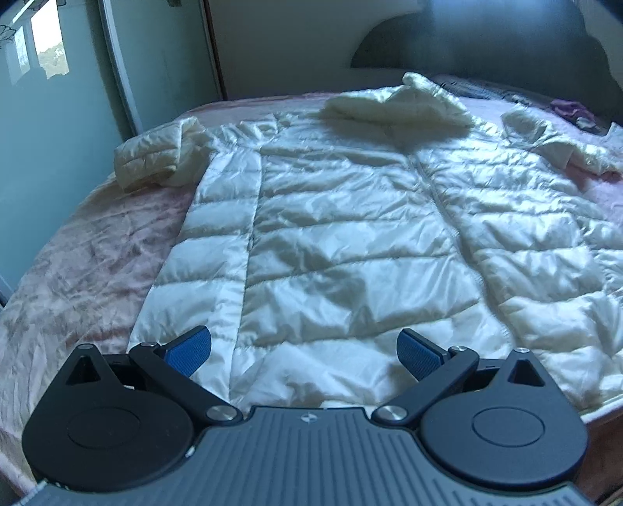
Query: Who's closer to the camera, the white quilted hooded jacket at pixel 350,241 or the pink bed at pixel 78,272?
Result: the white quilted hooded jacket
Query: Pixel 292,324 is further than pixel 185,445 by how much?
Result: approx. 0.130 metres
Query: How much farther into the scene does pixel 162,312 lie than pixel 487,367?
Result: approx. 0.111 metres
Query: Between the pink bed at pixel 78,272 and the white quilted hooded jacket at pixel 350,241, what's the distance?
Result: approx. 0.310 metres
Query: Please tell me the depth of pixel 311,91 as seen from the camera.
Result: approx. 1.389 metres
